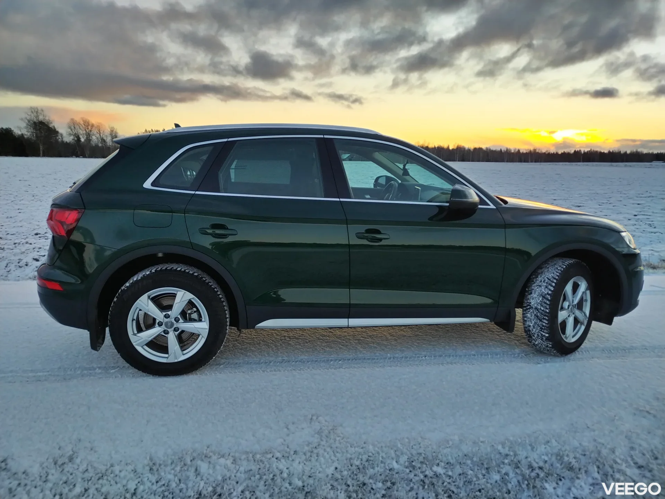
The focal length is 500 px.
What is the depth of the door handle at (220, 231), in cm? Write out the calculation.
Edges: (198, 229), (237, 234)
Real size ~ 24.2 cm
Size in pixels = sqrt((237 - 198)**2 + (234 - 229)**2) = 39 px
Depth = focal length * real size / size in pixels = 500 * 24.2 / 39 = 310.3 cm
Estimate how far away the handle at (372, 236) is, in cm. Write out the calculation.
Edges: (355, 234), (389, 236)
Real size ~ 22.7 cm
Size in pixels = sqrt((389 - 355)**2 + (236 - 234)**2) = 34 px
Depth = focal length * real size / size in pixels = 500 * 22.7 / 34 = 333.8 cm
